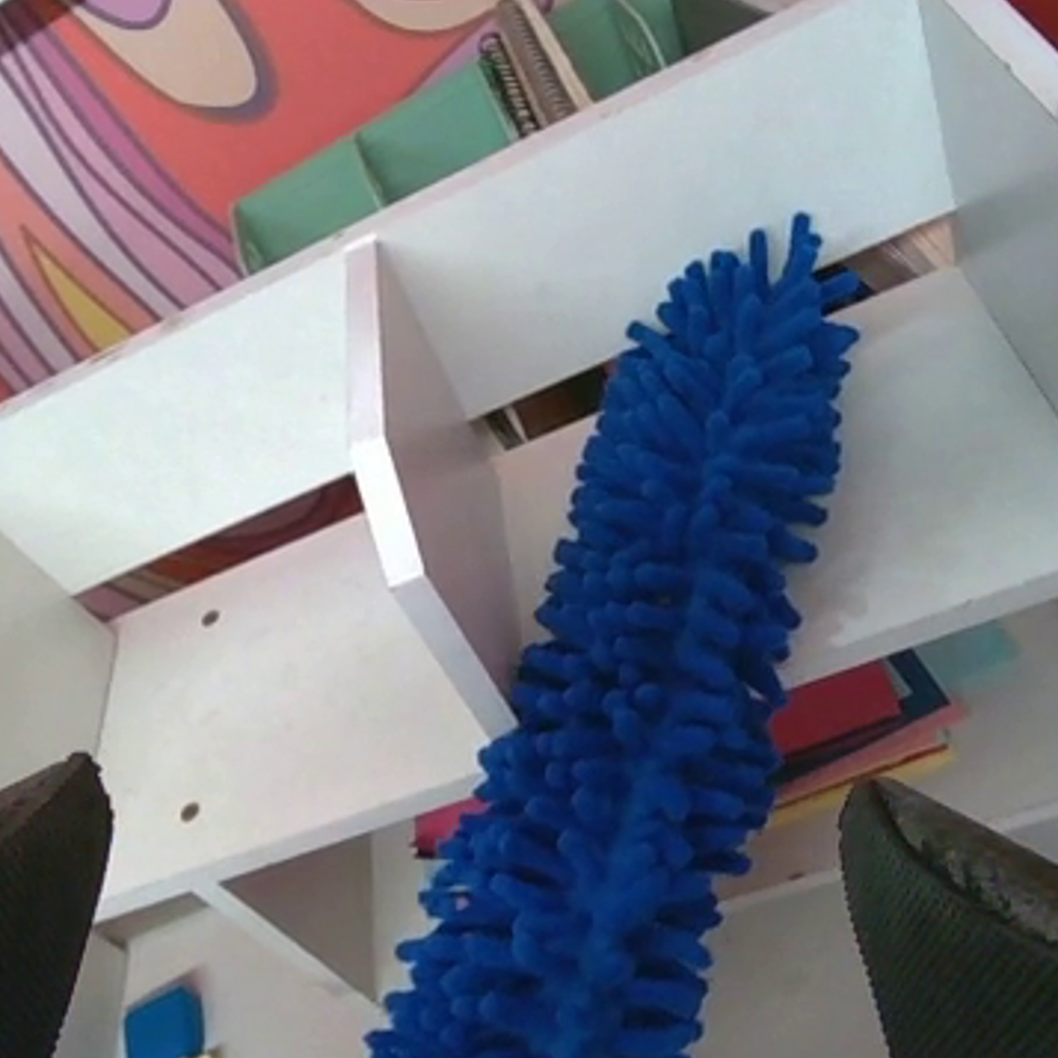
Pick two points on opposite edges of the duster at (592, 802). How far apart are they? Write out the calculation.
Actual span ≈ 7.9 cm
Opposite edges: (480, 766), (745, 851)
Span in the image = √((745 − 480)² + (851 − 766)²) = 278 px
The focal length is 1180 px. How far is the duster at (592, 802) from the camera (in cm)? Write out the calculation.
Depth = focal length × actual span ÷ span in the image = 1180 × 7.9 ÷ 278 = 33.5 cm
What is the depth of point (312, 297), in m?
0.394
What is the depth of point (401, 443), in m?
0.328
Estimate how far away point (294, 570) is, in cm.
48.0
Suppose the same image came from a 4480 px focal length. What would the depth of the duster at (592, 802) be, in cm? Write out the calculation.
Depth = focal length × actual span ÷ span in the image = 4480 × 7.9 ÷ 278 = 127.3 cm
